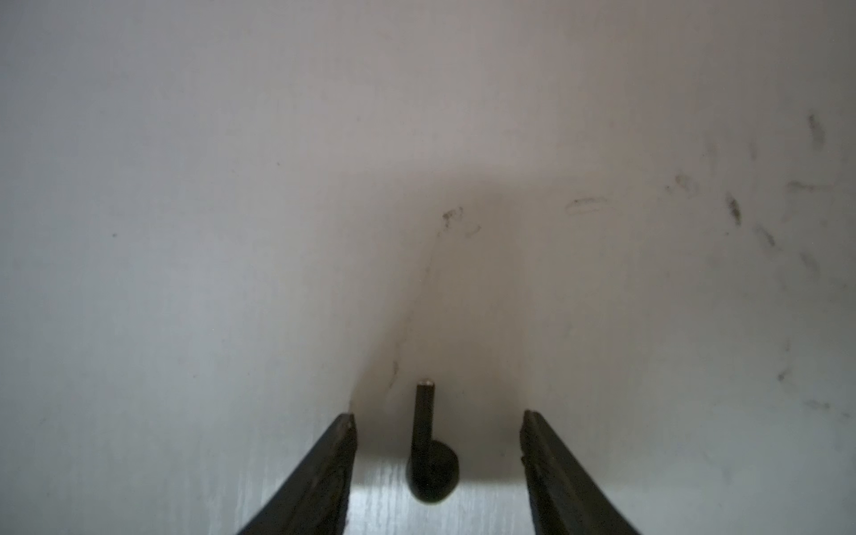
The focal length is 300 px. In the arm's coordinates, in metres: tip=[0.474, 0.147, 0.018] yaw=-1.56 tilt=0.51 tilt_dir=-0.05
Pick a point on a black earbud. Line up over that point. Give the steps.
Black earbud: pixel (432, 463)
Spot straight below the gripper: (435, 431)
Gap right in the picture ≈ -0.001 m
Gap up in the picture ≈ -0.009 m
Picture right, in the arm's axes = (cos(yaw), sin(yaw)) = (cos(-1.56), sin(-1.56)) = (0.011, -1.000)
Picture up, in the arm's axes = (-sin(yaw), cos(yaw)) = (1.000, 0.011)
Move = gap right × picture right + gap up × picture up = -0.001 × (0.011, -1.000) + (-0.009) × (1.000, 0.011) = (-0.009, 0.001) m
Target = tip + move = (0.474, 0.147) + (-0.009, 0.001) = (0.465, 0.148) m
Length of the move = √((-0.009)² + 0.001²) = 0.009 m
Lined up before the move (within 0.02 m)? 0.009 < 0.02, so yes
